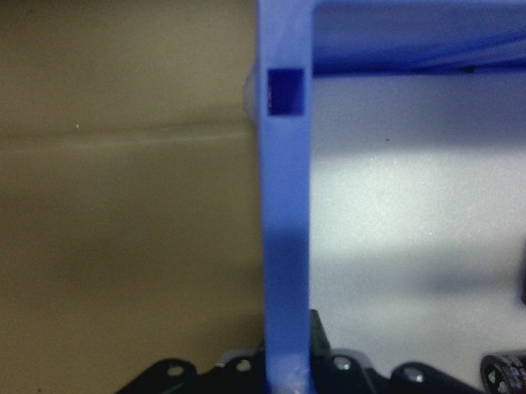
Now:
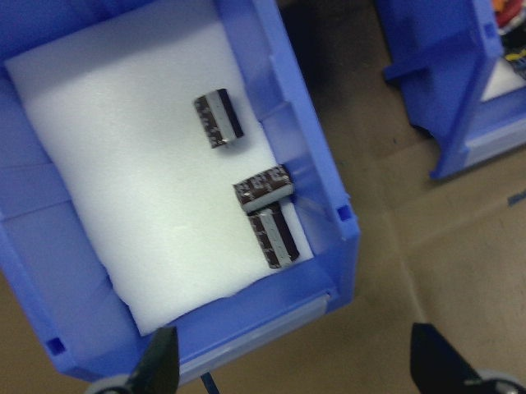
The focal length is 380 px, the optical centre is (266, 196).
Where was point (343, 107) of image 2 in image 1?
out of view
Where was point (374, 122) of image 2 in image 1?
out of view
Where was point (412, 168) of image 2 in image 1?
out of view
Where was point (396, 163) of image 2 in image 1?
out of view
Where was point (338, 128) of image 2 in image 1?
out of view
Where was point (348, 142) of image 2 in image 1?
out of view
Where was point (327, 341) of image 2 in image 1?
out of view
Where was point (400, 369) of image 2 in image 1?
out of view
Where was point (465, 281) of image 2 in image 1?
out of view
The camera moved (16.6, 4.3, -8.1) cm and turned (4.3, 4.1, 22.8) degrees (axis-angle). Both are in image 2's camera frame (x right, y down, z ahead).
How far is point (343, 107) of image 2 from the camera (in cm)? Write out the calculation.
Match in image 1: out of view, so can't triangulate
Estimated depth ≈ 37.6 cm
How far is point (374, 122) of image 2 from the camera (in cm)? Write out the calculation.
Match in image 1: out of view, so can't triangulate
Estimated depth ≈ 38.2 cm
